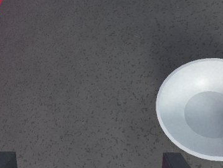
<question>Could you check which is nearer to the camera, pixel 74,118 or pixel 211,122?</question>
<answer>Pixel 211,122</answer>
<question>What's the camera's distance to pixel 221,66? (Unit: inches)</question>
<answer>About 7.3 inches</answer>
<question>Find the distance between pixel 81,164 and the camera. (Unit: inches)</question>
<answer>About 9.1 inches</answer>
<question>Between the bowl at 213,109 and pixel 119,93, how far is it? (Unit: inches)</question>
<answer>About 4.1 inches</answer>
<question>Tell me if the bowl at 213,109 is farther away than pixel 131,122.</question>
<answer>No</answer>
